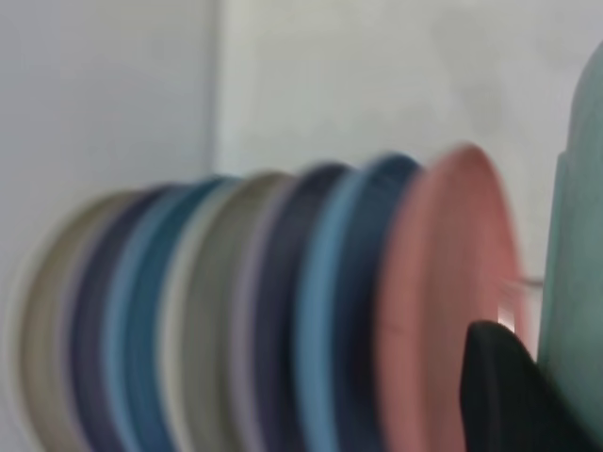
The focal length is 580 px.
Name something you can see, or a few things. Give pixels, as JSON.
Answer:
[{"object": "green plate", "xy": [582, 245]}, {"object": "pink plate", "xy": [452, 301]}]

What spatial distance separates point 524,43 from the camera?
37.4 cm

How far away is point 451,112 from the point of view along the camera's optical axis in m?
0.40

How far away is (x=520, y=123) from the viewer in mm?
366

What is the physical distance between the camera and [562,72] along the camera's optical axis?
0.35m

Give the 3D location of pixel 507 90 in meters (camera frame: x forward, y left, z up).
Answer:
(0.376, -0.128, 0.092)

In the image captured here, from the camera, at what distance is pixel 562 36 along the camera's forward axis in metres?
0.36

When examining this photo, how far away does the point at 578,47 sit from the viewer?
35.2cm

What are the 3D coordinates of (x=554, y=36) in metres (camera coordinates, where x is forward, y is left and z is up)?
(0.363, -0.153, 0.123)

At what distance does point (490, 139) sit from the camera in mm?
377

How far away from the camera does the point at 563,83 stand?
1.159ft
